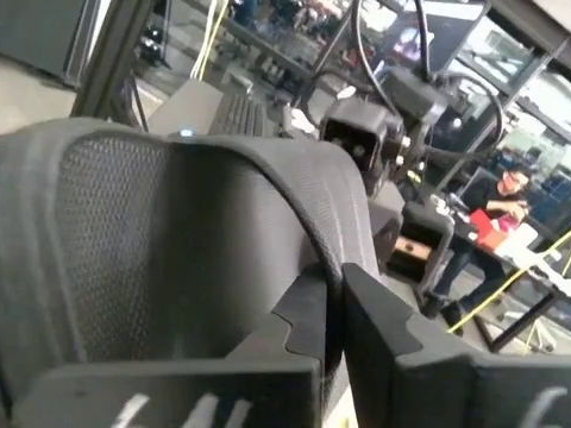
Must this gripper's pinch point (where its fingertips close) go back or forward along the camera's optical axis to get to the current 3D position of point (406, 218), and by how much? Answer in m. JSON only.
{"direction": "forward", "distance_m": 0.174}

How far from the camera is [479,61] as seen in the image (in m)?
3.335

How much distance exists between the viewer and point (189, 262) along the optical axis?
0.463ft

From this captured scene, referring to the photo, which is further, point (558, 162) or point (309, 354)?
point (558, 162)

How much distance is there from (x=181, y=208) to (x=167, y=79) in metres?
4.040

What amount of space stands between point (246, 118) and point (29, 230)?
3.807 ft

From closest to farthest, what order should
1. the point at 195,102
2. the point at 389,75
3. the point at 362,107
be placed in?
the point at 362,107 < the point at 389,75 < the point at 195,102

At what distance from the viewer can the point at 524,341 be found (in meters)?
3.513

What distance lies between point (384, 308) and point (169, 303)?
0.086 meters

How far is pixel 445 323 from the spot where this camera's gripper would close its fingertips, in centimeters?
327.3

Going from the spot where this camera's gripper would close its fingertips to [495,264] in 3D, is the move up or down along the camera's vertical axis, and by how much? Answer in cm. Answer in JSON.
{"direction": "down", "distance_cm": 36.9}

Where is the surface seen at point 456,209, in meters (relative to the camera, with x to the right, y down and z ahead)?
(1.135, -0.028, 2.536)

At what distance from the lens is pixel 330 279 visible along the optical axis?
9.5cm

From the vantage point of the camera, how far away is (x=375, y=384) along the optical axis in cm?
6.9

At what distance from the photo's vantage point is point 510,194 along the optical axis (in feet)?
10.460

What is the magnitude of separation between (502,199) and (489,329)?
1161 mm

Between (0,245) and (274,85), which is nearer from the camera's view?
(0,245)

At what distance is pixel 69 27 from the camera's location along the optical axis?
8.995 ft

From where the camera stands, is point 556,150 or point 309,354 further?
point 556,150

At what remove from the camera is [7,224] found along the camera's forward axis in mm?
96

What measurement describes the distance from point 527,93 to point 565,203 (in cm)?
114.6

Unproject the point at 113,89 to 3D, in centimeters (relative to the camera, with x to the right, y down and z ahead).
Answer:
(-22.2, -16.1, 50.8)

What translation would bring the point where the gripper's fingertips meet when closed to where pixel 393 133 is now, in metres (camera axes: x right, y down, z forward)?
(0.064, -0.077, 0.169)

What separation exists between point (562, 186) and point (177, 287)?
431.6 centimetres

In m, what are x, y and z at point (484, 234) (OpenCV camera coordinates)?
(1.234, 0.128, 2.351)

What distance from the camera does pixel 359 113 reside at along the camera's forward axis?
0.907 feet

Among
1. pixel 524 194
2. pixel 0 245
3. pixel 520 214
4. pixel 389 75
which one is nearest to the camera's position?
pixel 0 245
